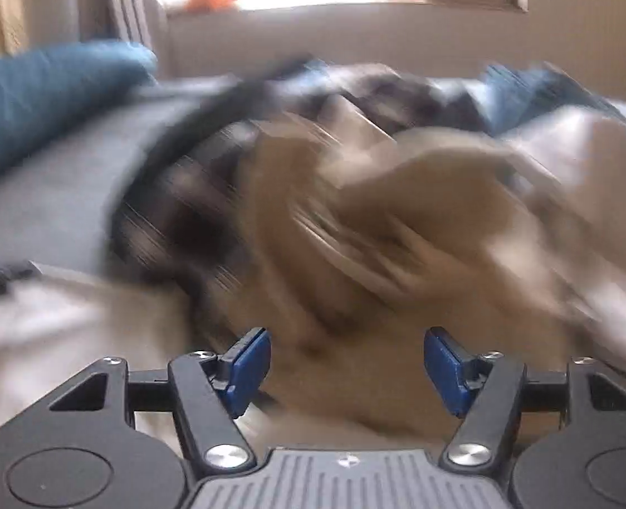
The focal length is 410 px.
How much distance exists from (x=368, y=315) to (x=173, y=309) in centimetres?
14.5

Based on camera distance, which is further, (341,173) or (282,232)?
(282,232)

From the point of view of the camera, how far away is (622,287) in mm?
204

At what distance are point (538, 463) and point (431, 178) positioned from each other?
0.429 ft

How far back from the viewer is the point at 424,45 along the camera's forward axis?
1303 mm

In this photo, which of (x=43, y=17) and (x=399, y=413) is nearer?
(x=399, y=413)

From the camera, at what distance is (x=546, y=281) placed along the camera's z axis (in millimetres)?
214

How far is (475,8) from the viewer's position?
1174 mm

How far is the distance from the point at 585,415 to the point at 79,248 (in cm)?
46.1

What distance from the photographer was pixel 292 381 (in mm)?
226

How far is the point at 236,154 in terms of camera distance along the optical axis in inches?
11.60

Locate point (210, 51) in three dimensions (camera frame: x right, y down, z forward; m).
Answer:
(-0.425, -0.804, 1.499)

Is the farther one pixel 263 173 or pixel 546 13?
pixel 546 13

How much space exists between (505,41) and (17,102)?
144.7 cm

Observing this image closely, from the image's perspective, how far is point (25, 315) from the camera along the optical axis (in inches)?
12.21

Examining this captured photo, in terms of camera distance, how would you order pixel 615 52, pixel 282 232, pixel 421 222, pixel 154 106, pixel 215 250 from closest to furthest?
1. pixel 421 222
2. pixel 282 232
3. pixel 215 250
4. pixel 154 106
5. pixel 615 52

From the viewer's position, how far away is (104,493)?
4.7 cm

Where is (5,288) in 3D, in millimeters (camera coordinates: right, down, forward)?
(-269, 32, 290)

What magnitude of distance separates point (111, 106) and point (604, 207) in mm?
956

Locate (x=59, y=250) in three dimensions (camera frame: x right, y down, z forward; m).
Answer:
(-0.287, -0.001, 0.408)

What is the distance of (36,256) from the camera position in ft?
1.323

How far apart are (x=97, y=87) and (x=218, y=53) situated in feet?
2.831

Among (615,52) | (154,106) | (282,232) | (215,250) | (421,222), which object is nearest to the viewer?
(421,222)
